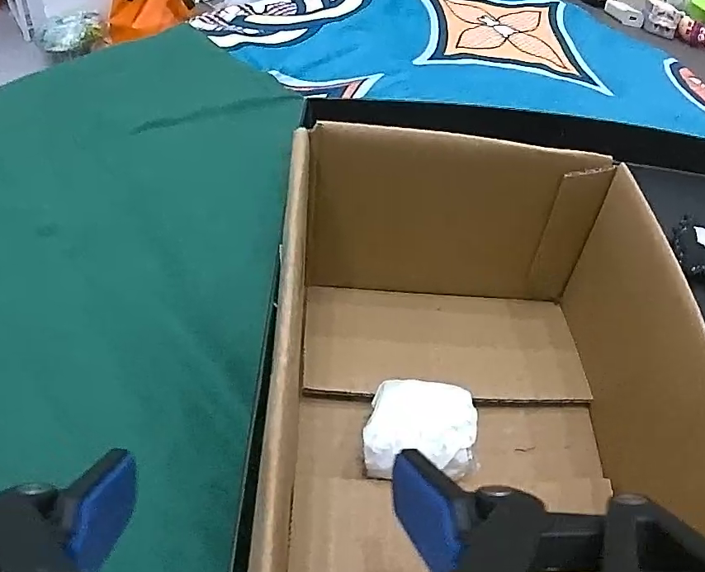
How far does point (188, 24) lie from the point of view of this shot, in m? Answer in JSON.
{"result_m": 0.561}
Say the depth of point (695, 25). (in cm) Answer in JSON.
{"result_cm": 71.1}
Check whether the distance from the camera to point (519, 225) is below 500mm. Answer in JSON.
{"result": true}
